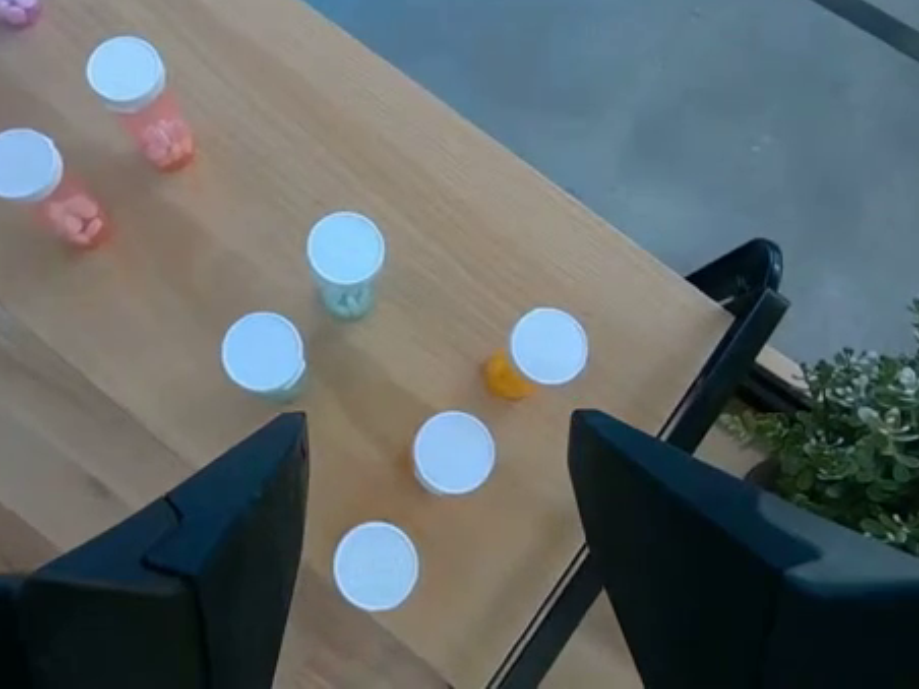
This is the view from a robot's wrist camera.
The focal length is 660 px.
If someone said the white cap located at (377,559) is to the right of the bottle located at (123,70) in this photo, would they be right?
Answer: Yes
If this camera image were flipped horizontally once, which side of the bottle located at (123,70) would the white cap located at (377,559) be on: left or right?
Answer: Left
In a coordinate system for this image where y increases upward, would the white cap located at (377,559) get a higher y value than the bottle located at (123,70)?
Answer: No
